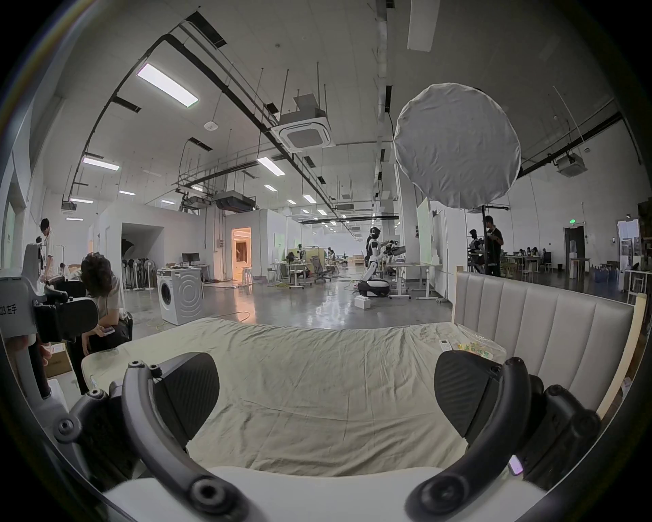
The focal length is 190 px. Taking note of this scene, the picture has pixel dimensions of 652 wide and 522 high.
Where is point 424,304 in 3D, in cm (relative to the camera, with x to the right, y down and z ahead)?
(182.8, 80.3, 324.7)

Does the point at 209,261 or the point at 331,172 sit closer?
the point at 209,261

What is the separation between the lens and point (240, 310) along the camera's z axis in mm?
3458

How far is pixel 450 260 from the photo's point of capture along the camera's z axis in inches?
116.65

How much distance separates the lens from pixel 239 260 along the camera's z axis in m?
7.616

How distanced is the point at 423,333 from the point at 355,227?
706.6cm

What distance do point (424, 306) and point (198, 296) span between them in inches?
151.45

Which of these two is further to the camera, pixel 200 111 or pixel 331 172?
pixel 331 172

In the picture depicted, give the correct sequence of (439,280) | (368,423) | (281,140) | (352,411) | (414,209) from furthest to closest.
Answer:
(414,209) > (439,280) > (281,140) > (352,411) > (368,423)

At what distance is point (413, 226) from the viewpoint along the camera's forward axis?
565.4 centimetres

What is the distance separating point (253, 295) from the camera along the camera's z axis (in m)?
5.019

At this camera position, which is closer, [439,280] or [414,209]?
[439,280]

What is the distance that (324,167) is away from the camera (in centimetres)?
787.6

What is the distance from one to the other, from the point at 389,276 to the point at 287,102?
5685 millimetres

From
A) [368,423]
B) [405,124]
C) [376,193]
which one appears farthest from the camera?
[376,193]

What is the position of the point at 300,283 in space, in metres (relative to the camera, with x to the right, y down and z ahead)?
(-0.844, 0.738, 6.207)

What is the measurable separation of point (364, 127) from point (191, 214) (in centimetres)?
747.3

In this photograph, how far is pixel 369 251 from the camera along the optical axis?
4332 mm

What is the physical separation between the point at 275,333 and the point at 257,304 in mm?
3123

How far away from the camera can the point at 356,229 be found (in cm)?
778.5

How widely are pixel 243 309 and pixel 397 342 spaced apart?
131.81 inches

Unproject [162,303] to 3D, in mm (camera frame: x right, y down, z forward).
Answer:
(-2609, 682, 2303)

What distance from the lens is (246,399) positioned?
0.514 m
